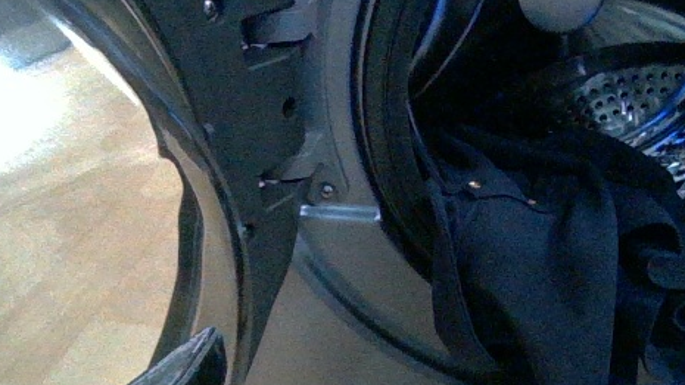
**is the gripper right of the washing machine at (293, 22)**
yes

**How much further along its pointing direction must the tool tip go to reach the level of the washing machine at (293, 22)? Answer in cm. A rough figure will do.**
26

